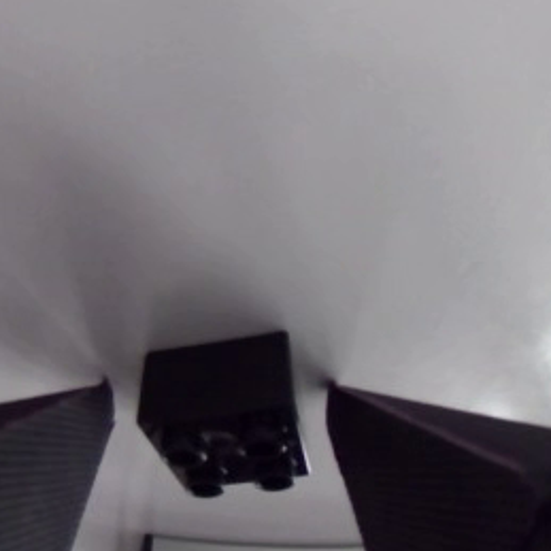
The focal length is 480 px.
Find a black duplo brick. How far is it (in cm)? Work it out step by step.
Position in the image: (222, 409)
Edges: (146, 431), (295, 408)
Apparent size = √((295 − 146)² + (431 − 408)²) = 151 px
True size ≈ 2.9 cm
Depth = focal length × true size / apparent size = 480 × 2.9 / 151 = 9.2 cm
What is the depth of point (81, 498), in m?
0.093
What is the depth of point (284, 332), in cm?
10.2
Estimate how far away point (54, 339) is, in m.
0.106
